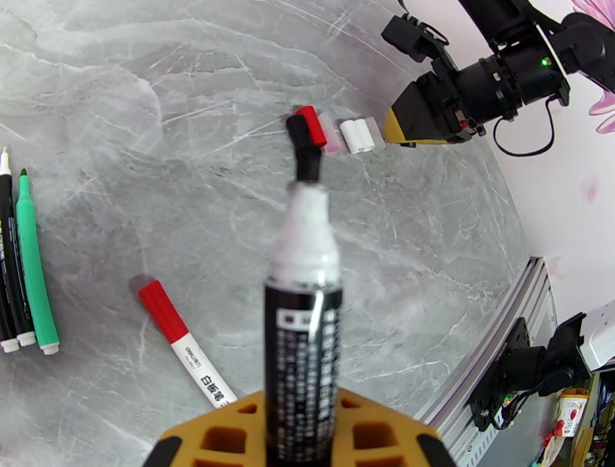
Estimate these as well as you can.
- farther object (the surface at (x=170, y=282) | the black-labelled marker barrel at (x=302, y=362)): The surface at (x=170, y=282)
- camera range to the surface at (x=529, y=97): 21 centimeters
- depth difference (the surface at (x=536, y=224) farther than the surface at (x=555, y=339)): 22 centimeters
- lens-to-surface at (x=435, y=400) distance: 29 centimeters
- which farther the surface at (x=283, y=187) or the surface at (x=191, y=298): The surface at (x=283, y=187)
- Distance (the black-labelled marker barrel at (x=302, y=362), the surface at (x=536, y=224)): 67 centimeters
